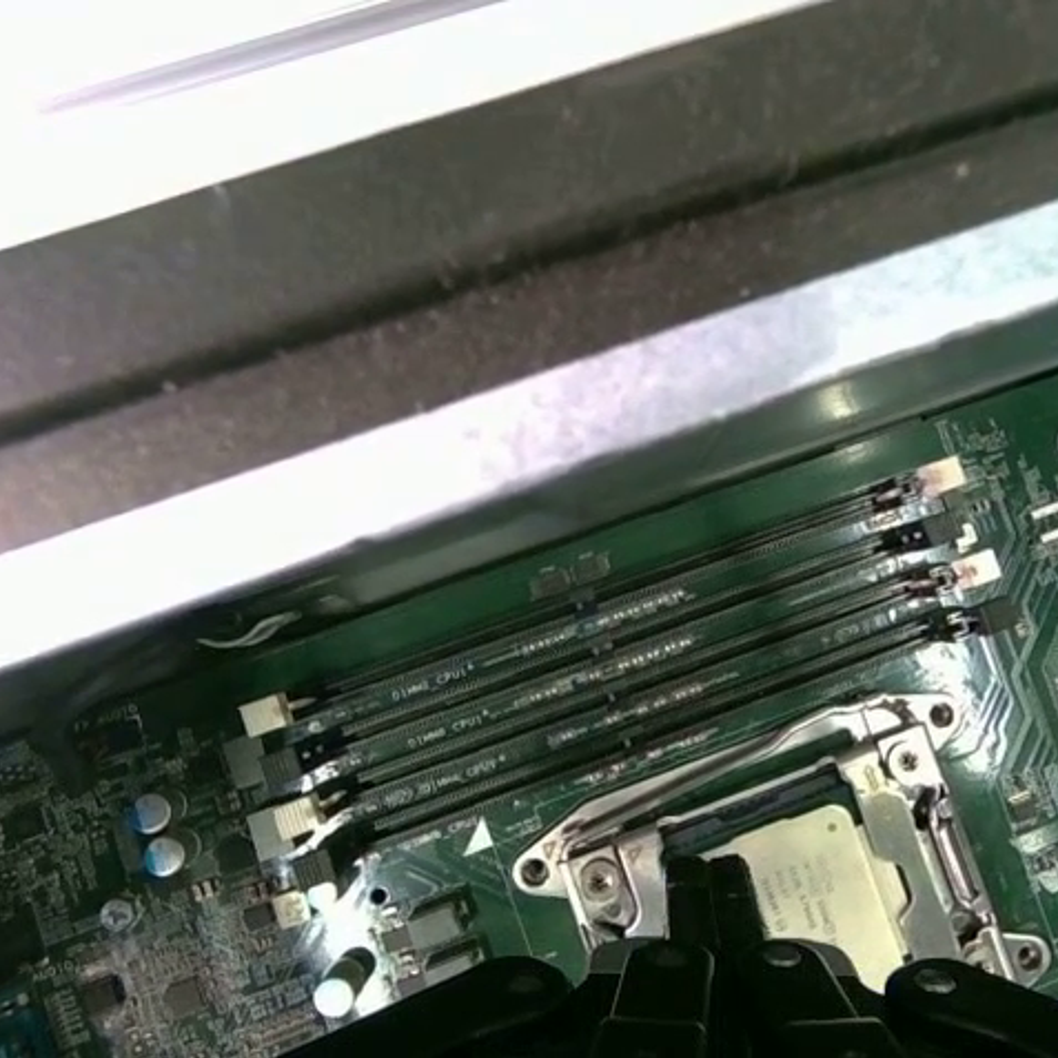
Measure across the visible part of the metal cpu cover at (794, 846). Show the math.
Physical size ≈ 9.4 cm
Edges: (519, 858), (964, 839)
Size in the image = √((964 - 519)² + (858 - 839)²) = 445 px
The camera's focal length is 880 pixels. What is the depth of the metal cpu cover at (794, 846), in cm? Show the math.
Depth = focal length × physical size / size in the image = 880 × 9.4 / 445 = 18.6 cm
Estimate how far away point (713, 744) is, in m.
0.188
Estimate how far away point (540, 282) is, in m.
0.043
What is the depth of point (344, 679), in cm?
18.4
